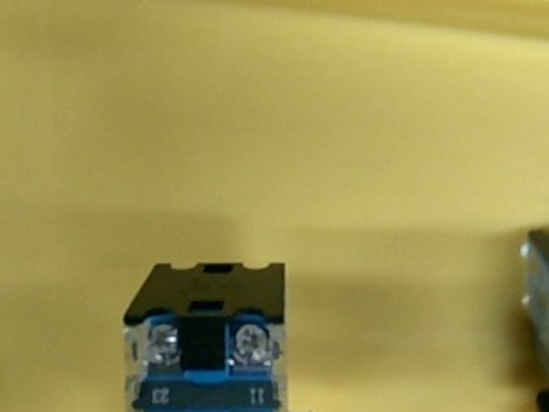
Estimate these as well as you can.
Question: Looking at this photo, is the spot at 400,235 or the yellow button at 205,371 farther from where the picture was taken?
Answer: the spot at 400,235

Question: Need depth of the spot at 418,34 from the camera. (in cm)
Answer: 16.3 centimetres

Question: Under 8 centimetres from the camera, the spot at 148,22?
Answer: no

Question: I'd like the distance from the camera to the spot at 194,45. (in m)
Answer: 0.168 metres

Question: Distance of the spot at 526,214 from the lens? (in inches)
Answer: 7.0 inches

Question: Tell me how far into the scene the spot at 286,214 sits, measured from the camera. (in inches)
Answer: 7.2 inches

